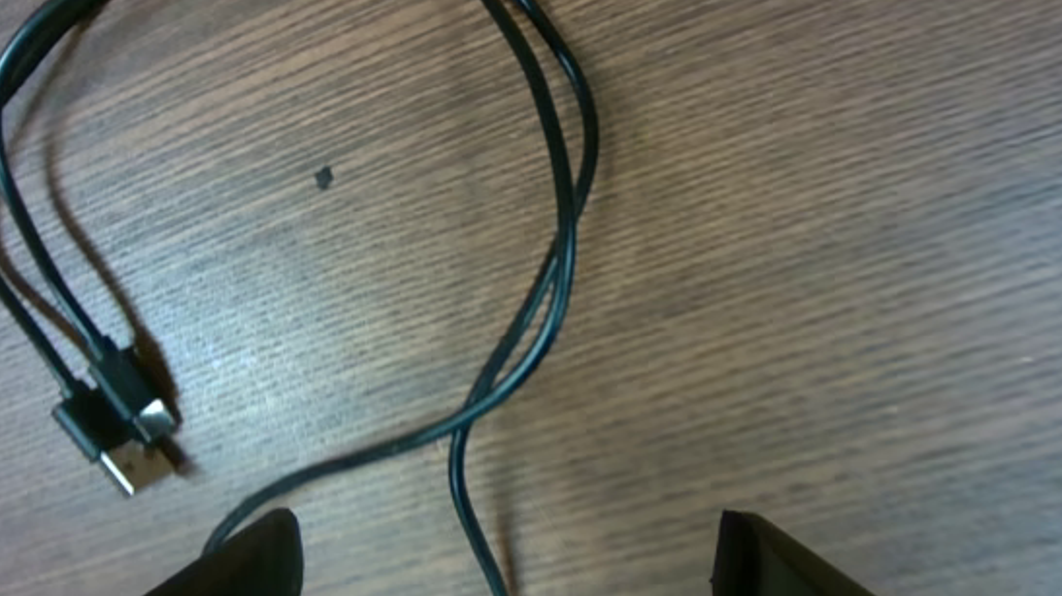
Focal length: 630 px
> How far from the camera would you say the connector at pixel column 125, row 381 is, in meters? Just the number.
0.154
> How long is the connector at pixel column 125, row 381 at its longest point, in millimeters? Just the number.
24
